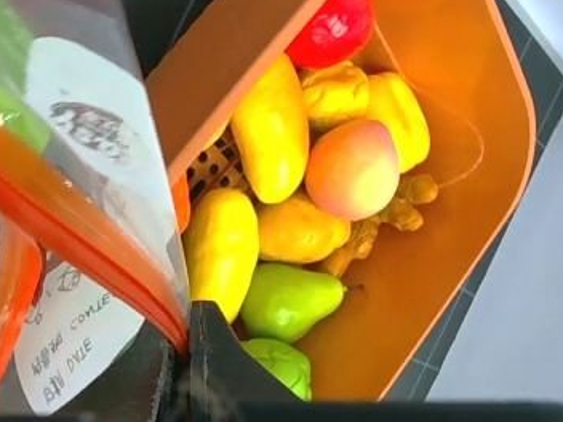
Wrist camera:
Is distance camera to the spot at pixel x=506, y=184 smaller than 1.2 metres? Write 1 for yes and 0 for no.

1

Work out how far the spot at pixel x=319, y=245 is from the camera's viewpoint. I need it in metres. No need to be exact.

0.54 metres.

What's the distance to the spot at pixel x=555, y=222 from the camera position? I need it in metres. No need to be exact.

0.92 metres.

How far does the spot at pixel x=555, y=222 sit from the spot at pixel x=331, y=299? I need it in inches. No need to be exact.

20 inches.

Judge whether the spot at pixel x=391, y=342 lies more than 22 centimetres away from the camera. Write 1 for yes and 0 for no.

1

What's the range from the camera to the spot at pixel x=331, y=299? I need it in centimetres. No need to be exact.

54 centimetres.

